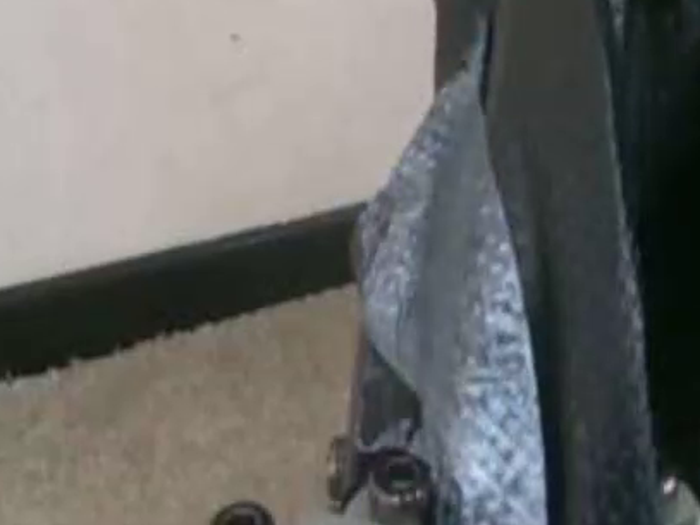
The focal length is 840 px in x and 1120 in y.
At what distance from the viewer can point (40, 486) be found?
534 mm

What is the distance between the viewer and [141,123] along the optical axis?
520 mm

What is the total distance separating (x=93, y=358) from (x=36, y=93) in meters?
0.159

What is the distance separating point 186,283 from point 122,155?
3.57 inches

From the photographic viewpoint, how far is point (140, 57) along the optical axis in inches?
19.61

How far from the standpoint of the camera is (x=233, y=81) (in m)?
0.525

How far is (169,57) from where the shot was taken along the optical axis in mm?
504

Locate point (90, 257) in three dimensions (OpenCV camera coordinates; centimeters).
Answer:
(-16.7, -0.3, 55.8)

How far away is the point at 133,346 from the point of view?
0.599m

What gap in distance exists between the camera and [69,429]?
22.00 inches

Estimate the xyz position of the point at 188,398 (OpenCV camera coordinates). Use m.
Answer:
(-0.107, 0.068, 0.577)

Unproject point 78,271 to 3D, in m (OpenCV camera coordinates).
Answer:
(-0.175, 0.004, 0.560)

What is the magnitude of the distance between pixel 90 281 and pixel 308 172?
15.2cm

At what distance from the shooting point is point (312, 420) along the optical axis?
0.571 m

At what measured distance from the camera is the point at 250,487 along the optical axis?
54.0cm
